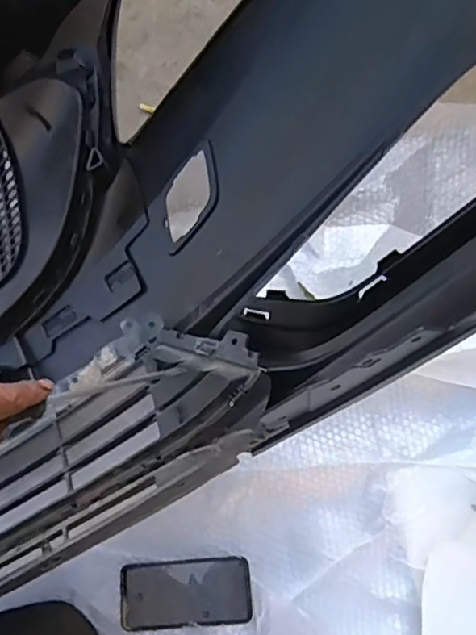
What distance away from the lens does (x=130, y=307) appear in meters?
0.671

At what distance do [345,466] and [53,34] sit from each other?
625mm

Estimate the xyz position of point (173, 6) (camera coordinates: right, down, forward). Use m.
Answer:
(-0.101, -0.492, 0.903)

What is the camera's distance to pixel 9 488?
66.0 centimetres

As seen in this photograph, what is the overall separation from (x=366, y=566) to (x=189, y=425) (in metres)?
0.343

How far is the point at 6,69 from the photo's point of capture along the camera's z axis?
0.635 m

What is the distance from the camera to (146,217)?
0.654 meters

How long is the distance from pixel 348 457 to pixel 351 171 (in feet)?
1.336

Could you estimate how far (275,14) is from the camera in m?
0.536

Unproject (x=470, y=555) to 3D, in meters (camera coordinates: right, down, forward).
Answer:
(0.291, 0.298, 0.744)

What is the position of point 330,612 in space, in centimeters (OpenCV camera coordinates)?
(11.5, 36.8, 73.9)

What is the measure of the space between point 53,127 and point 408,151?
0.508 m

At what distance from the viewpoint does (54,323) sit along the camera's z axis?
0.706m

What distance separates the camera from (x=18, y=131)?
0.656 m

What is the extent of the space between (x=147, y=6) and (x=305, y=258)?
0.488 metres

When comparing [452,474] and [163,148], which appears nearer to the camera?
[163,148]

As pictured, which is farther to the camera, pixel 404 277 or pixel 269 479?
pixel 269 479

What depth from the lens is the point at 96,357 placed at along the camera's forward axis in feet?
2.103

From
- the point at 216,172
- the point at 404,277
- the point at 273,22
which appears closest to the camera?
the point at 404,277

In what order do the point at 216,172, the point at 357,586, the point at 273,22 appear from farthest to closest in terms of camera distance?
1. the point at 357,586
2. the point at 216,172
3. the point at 273,22

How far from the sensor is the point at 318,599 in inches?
29.02

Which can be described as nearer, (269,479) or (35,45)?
(35,45)

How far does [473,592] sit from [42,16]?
0.830 metres
